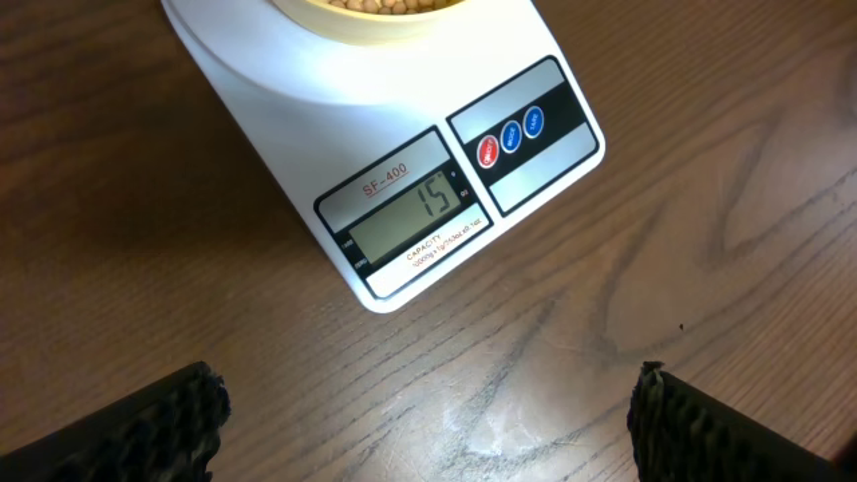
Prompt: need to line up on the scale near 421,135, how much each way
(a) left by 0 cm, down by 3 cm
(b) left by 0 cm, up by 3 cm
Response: (b) left by 0 cm, up by 3 cm

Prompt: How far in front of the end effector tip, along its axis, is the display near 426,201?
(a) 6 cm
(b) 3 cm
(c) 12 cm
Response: (c) 12 cm

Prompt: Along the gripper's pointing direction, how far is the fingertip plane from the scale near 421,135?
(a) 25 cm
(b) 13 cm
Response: (b) 13 cm

